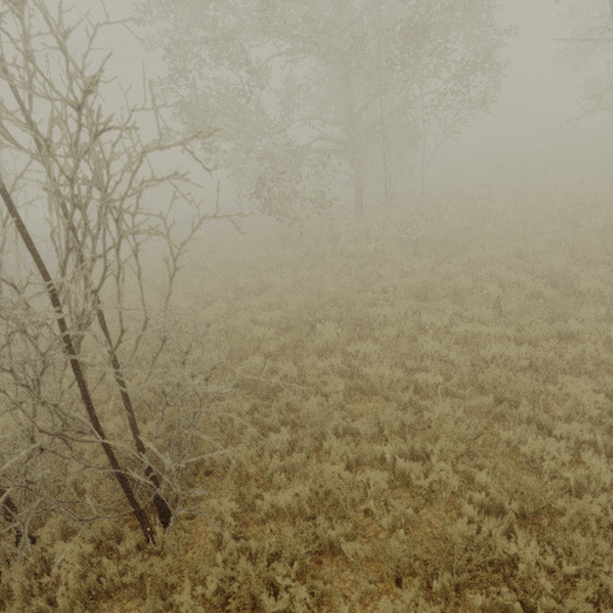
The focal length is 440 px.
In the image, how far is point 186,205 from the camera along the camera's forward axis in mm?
31918

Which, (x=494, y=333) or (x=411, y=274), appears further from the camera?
(x=411, y=274)

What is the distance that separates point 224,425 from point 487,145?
31197 millimetres

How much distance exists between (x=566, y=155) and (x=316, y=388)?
1997cm

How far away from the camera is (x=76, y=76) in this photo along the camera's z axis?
4.74m

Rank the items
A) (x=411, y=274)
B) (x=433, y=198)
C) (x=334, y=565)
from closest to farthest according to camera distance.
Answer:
1. (x=334, y=565)
2. (x=411, y=274)
3. (x=433, y=198)

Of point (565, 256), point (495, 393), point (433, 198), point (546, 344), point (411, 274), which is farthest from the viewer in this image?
point (433, 198)

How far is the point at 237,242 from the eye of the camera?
60.6 ft

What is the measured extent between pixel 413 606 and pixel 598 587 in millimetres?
1532

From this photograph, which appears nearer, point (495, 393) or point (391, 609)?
point (391, 609)

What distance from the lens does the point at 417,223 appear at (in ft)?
48.8

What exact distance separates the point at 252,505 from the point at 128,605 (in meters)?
1.78

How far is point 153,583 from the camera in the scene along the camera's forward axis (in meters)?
4.53

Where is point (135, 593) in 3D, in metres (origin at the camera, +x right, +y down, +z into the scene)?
(-1.86, 3.11, 4.46)

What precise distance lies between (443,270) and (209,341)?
5889 mm

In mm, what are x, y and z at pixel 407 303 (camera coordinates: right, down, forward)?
(2182, -60, 10082)

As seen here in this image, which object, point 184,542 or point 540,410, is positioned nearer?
point 184,542

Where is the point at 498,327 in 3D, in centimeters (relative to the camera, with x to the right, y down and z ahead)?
(356, 42, 877)

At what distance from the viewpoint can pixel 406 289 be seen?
11.0m

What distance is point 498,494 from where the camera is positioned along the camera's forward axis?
5.12 metres

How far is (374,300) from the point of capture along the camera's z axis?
11218 mm

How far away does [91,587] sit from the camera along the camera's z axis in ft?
15.1
